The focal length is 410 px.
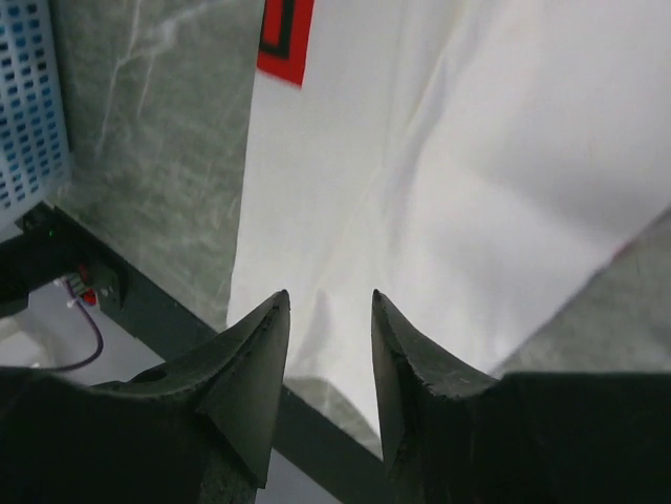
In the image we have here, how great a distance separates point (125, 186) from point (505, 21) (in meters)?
0.340

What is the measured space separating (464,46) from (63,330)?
75.3 cm

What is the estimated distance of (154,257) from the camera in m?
0.412

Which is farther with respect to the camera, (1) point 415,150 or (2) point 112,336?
(2) point 112,336

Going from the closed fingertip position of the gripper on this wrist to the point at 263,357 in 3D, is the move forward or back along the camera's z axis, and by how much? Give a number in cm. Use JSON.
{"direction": "back", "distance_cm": 4.3}

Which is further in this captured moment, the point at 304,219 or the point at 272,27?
the point at 304,219

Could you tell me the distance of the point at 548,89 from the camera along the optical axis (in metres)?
0.173

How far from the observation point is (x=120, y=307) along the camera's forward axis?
1.623 ft

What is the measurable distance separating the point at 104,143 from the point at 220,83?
0.542ft

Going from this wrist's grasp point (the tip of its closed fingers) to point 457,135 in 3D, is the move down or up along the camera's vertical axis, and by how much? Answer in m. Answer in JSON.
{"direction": "up", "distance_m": 0.074}

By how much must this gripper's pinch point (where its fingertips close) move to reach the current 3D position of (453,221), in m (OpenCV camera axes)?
(0.065, -0.034, 0.075)

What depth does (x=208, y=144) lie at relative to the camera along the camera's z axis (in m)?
0.293

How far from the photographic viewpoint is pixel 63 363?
0.775 meters

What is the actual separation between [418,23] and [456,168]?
70mm

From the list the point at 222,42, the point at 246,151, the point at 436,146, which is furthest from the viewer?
the point at 246,151

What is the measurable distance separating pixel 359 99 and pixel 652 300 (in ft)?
0.572

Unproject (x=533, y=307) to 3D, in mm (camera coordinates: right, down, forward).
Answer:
(104, 31, 225)

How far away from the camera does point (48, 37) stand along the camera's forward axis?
0.995 feet

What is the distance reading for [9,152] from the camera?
322 millimetres

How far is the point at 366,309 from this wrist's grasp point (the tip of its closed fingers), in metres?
0.142

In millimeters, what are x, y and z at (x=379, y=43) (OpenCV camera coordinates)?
(17, -100, 199)

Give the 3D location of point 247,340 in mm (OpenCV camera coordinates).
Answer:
(-23, 21, 97)

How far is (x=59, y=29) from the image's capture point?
31.5 cm

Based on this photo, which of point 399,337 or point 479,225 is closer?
point 399,337

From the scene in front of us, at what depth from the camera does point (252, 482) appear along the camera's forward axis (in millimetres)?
95

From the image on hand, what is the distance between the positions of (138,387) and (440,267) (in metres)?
0.199

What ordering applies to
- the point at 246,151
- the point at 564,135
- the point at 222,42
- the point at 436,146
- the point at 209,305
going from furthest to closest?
the point at 209,305, the point at 246,151, the point at 222,42, the point at 436,146, the point at 564,135
